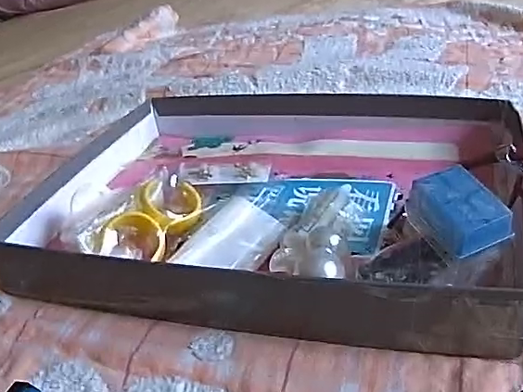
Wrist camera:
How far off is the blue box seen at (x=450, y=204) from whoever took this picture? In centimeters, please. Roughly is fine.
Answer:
Roughly 24cm
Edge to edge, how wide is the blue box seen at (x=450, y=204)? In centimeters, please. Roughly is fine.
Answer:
Roughly 4cm
